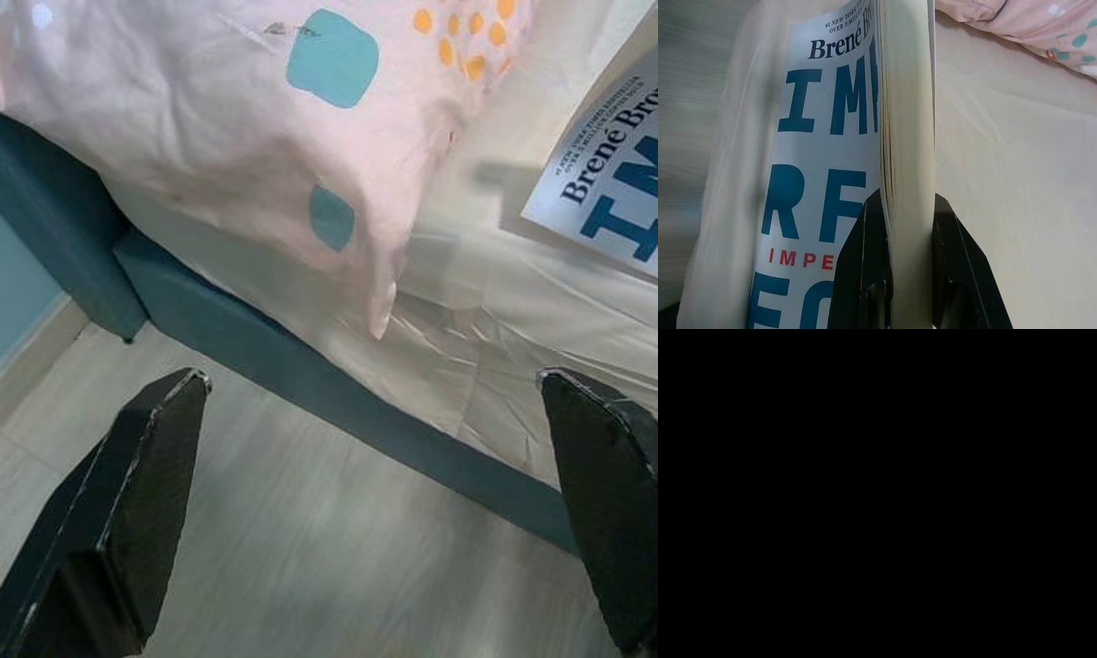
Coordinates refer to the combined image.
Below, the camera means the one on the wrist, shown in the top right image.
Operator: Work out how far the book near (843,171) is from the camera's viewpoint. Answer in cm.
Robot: 15.1 centimeters
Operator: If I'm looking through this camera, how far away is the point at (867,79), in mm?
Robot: 145 millimeters
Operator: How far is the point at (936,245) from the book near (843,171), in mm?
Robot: 88 millimeters
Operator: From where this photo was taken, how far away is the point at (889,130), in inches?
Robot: 2.9 inches
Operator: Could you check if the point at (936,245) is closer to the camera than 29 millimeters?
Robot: No
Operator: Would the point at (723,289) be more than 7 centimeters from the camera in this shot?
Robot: Yes
